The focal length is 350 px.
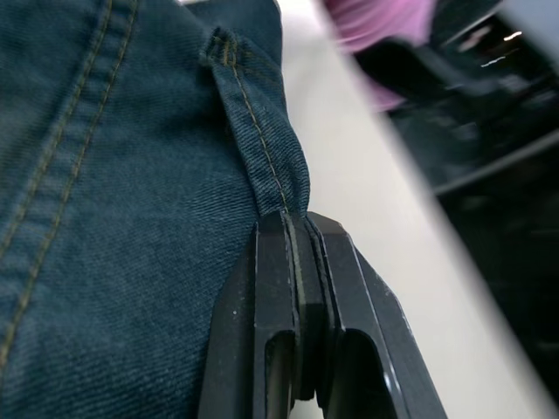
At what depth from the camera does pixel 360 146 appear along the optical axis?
0.223m

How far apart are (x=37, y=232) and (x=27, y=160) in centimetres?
2.3

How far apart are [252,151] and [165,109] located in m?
0.036

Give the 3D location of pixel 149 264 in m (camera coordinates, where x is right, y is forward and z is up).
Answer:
(-0.032, 0.085, -0.014)

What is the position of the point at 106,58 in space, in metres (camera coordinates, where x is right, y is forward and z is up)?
(-0.058, 0.116, 0.051)

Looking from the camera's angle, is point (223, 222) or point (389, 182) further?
point (389, 182)

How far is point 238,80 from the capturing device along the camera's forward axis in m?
0.123

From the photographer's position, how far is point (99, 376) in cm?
6.5

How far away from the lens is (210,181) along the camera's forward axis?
0.343 feet

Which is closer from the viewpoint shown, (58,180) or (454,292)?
(58,180)

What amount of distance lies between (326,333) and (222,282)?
0.107ft

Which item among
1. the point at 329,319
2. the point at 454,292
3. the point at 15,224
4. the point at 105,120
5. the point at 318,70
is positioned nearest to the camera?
the point at 329,319

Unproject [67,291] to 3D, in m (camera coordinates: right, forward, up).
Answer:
(-0.047, 0.075, -0.018)

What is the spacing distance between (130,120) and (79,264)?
52 mm

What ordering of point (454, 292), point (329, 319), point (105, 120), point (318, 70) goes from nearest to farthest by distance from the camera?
point (329, 319) → point (105, 120) → point (454, 292) → point (318, 70)

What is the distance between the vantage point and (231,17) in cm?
15.1

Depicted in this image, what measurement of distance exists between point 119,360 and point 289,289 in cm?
3.8

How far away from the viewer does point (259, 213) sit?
97mm

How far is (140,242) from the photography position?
0.289 feet

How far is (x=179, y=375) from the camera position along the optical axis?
67 millimetres

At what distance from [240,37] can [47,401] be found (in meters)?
0.129

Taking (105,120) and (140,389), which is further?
(105,120)

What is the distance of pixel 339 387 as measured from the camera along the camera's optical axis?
0.194ft
